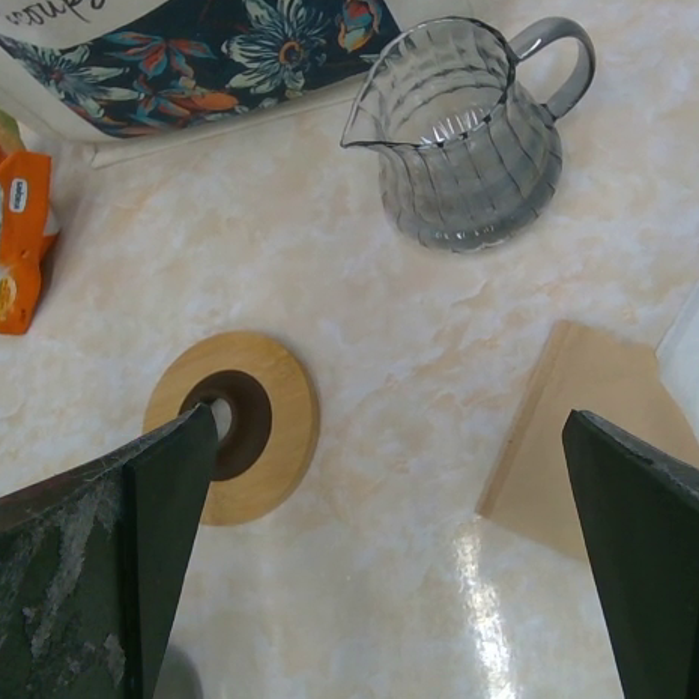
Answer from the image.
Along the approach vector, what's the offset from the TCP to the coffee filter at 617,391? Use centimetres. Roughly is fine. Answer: 9
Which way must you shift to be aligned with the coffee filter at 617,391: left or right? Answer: right
